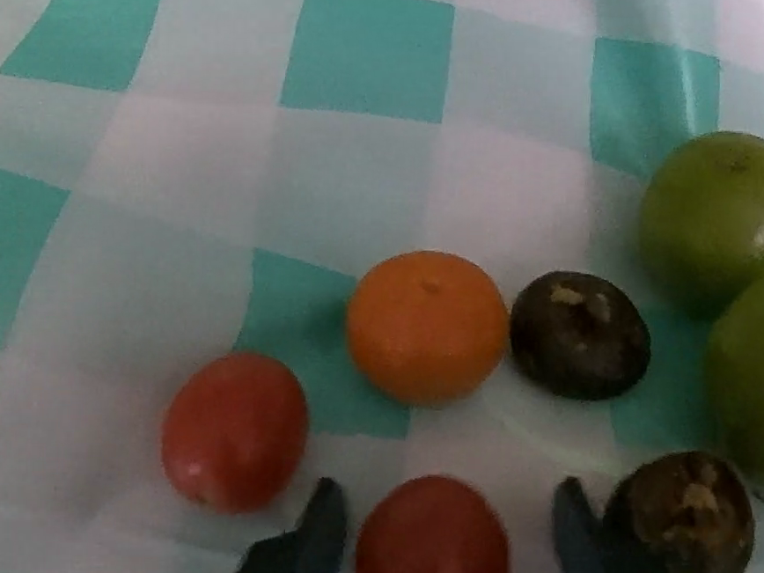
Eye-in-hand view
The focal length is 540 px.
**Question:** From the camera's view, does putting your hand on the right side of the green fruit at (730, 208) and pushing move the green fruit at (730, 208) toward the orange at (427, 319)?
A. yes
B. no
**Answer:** A.

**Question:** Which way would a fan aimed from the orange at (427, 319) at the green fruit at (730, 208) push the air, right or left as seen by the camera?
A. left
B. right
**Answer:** B.

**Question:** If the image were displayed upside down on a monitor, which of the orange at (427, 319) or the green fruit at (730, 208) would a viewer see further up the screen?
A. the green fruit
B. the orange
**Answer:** B.

